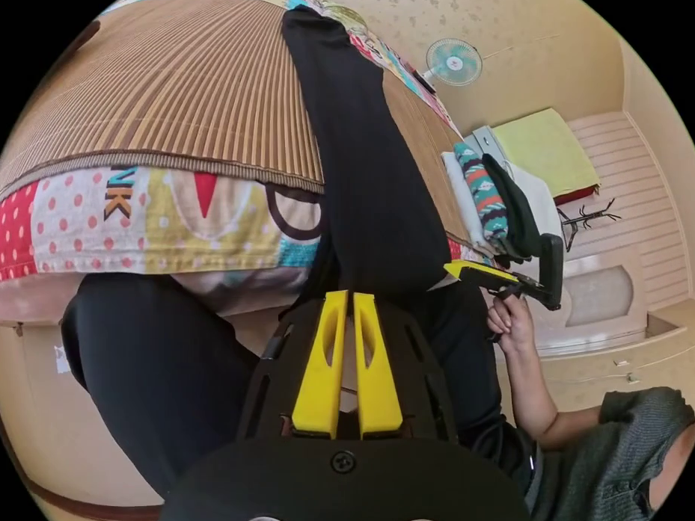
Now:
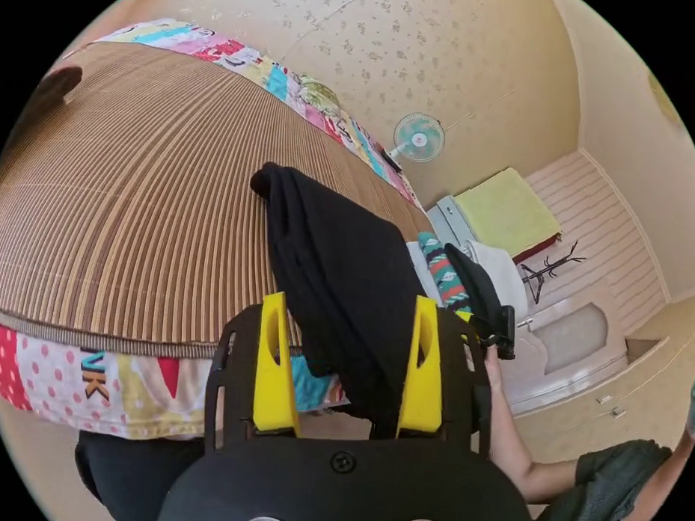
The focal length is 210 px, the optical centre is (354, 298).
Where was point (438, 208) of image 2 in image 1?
[473, 137]
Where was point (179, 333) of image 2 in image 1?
[220, 153]
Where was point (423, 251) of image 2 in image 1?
[459, 161]
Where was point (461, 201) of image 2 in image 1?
[499, 133]
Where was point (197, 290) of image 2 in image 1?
[242, 126]
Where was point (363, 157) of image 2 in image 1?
[395, 72]
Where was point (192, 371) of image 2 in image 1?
[229, 190]
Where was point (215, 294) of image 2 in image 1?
[259, 132]
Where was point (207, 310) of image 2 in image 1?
[251, 141]
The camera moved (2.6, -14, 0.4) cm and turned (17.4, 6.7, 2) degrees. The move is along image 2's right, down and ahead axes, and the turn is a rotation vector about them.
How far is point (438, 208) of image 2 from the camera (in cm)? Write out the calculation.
Match in image 1: (473, 137)
Lens distortion: too large to triangulate
Depth by eye ~ 275.1 cm
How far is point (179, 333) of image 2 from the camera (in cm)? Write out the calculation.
Match in image 1: (220, 153)
Lens distortion: too large to triangulate
Depth by eye ~ 19.2 cm
